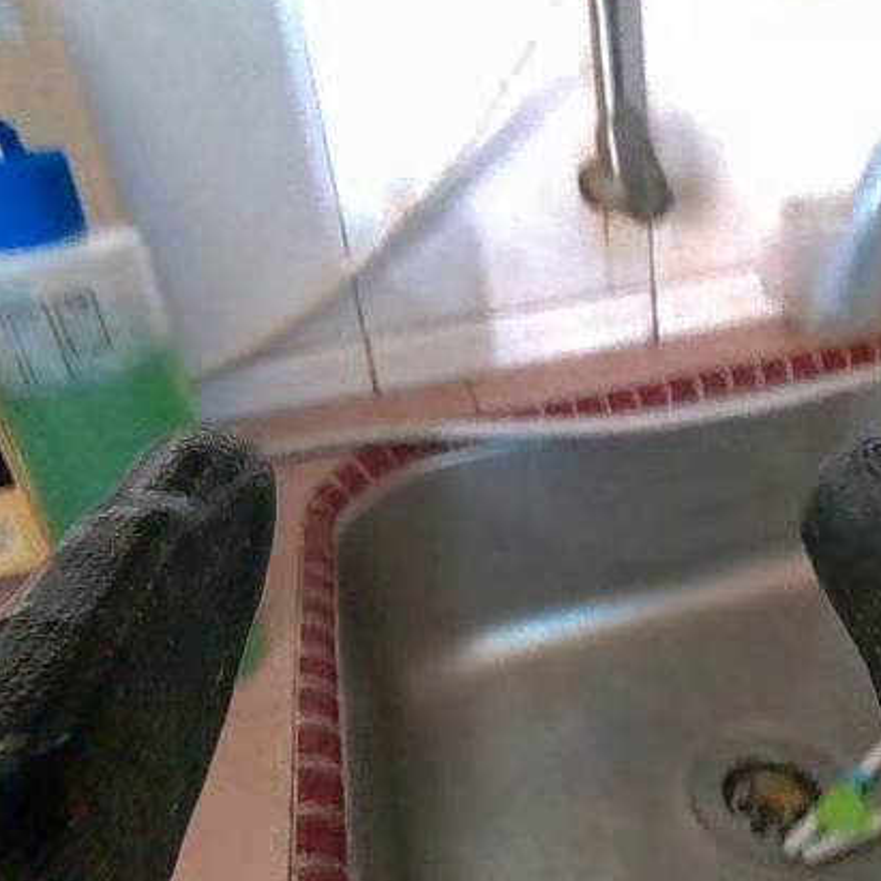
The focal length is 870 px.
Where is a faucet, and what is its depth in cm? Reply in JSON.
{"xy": [620, 181], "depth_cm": 46.2}
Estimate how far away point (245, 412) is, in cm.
53.4
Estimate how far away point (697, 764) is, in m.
0.462
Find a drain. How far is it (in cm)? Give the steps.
Pixel: (755, 787)
Edges: (698, 758), (802, 814)
Size in pixels = √((802 − 698)² + (814 − 758)²) = 118 px
Actual size ≈ 5.7 cm
Depth = focal length × actual size / size in pixels = 870 × 5.7 / 118 = 42.0 cm
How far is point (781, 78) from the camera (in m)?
0.518
